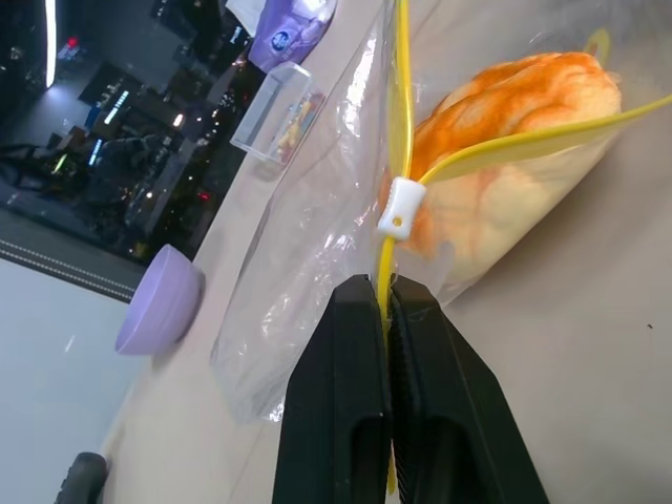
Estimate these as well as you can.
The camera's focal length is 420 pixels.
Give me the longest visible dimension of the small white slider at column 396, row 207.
0.012 meters.
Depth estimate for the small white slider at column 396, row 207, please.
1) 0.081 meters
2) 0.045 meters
1
